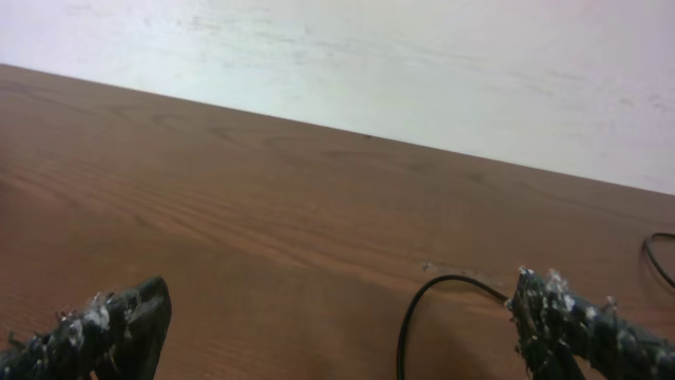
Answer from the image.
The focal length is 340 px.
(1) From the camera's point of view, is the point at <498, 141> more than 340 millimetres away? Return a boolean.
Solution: True
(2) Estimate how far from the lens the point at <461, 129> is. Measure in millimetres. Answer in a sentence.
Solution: The point at <461, 129> appears at a camera distance of 567 millimetres.
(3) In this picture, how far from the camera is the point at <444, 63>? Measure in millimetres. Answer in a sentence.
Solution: Measured from the camera, the point at <444, 63> is 525 millimetres away.
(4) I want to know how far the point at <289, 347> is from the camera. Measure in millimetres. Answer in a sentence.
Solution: The depth of the point at <289, 347> is 260 millimetres.
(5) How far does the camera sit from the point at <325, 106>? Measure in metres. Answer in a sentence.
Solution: Measured from the camera, the point at <325, 106> is 0.602 metres away.
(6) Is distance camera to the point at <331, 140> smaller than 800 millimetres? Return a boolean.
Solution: True
